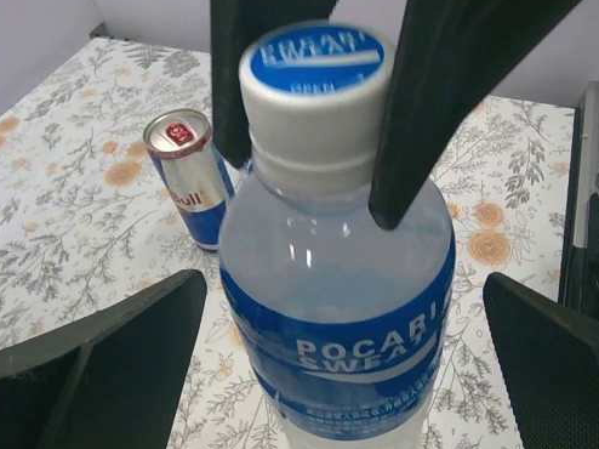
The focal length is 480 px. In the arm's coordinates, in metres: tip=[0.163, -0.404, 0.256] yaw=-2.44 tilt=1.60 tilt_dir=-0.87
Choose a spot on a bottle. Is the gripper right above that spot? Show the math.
Bottle: at (340, 299)
Going straight down, the gripper lands at: (341, 281)
Error right in the picture ≈ 0.002 m
Error up in the picture ≈ -0.030 m
Picture right, in the arm's axes = (cos(yaw), sin(yaw)) = (cos(-2.44), sin(-2.44)) = (-0.764, -0.645)
Picture up, in the arm's axes = (-sin(yaw), cos(yaw)) = (0.645, -0.764)
Move = error right × picture right + error up × picture up = 0.002 × (-0.764, -0.645) + (-0.030) × (0.645, -0.764) = (-0.021, 0.022) m
New position = tip + move = (0.163, -0.404) + (-0.021, 0.022) = (0.142, -0.382) m
Distance to move = √((-0.021)² + 0.022²) = 0.030 m
Lined up (within 0.02 m)? 0.030 ≥ 0.02, so no
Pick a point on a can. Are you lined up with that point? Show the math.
Can: at (187, 159)
Going straight down, the gripper lands at: (341, 281)
Error right in the picture ≈ -0.126 m
Error up in the picture ≈ 0.188 m
Picture right, in the arm's axes = (cos(yaw), sin(yaw)) = (cos(-2.44), sin(-2.44)) = (-0.764, -0.645)
Picture up, in the arm's axes = (-sin(yaw), cos(yaw)) = (0.645, -0.764)
Move = error right × picture right + error up × picture up = -0.126 × (-0.764, -0.645) + 0.188 × (0.645, -0.764) = (0.218, -0.062) m
New position = tip + move = (0.163, -0.404) + (0.218, -0.062) = (0.381, -0.466) m
Distance to move = √(0.218² + (-0.062)²) = 0.227 m
Lined up (within 0.02 m)? 0.227 ≥ 0.02, so no
